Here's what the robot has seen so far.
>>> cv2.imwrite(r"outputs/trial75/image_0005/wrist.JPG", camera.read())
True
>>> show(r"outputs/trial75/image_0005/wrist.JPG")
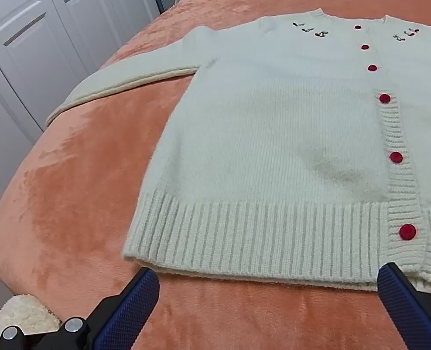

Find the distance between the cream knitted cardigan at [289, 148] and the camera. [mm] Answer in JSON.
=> {"result_mm": 237}
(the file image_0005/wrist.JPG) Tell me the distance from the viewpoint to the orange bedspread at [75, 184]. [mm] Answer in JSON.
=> {"result_mm": 314}
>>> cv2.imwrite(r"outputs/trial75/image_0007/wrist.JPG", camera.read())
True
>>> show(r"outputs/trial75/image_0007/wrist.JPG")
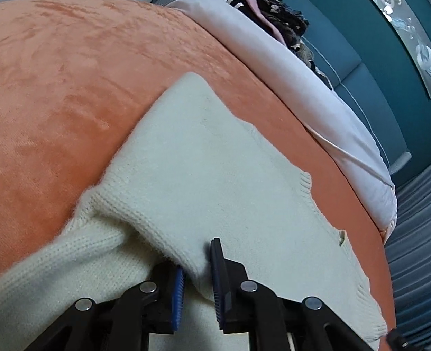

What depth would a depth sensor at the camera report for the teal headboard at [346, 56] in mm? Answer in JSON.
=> {"result_mm": 1206}
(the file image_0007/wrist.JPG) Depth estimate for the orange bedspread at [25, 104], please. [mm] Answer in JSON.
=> {"result_mm": 86}
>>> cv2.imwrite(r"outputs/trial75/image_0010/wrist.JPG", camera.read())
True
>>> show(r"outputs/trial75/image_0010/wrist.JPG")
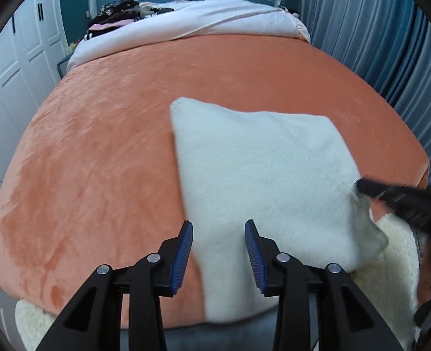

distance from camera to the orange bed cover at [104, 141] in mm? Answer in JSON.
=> {"result_mm": 281}
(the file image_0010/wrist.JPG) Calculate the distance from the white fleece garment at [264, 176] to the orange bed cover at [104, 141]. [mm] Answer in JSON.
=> {"result_mm": 287}
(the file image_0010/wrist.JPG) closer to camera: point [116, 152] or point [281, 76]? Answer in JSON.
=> {"result": "point [116, 152]"}
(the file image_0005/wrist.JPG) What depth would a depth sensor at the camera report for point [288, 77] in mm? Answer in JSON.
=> {"result_mm": 310}
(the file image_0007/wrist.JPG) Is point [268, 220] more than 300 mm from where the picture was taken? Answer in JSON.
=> {"result": false}
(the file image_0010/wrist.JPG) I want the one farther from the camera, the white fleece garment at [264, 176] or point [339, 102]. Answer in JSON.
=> {"result": "point [339, 102]"}
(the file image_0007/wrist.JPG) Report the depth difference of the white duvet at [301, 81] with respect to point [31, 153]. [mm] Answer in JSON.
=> {"result_mm": 534}
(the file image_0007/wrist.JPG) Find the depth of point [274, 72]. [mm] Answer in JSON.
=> {"result_mm": 606}
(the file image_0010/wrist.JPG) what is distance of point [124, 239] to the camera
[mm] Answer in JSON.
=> {"result_mm": 188}
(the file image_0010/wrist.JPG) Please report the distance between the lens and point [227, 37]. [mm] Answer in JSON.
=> {"result_mm": 750}
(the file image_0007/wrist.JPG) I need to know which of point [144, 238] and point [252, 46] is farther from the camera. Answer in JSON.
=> {"result": "point [252, 46]"}
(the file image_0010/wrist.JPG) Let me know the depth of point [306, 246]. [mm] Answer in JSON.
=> {"result_mm": 140}
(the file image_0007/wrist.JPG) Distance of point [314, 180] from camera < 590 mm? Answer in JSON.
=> {"result": true}
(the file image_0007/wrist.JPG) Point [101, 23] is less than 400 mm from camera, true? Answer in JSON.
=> {"result": true}
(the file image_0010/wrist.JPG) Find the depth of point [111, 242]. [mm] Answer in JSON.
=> {"result_mm": 184}
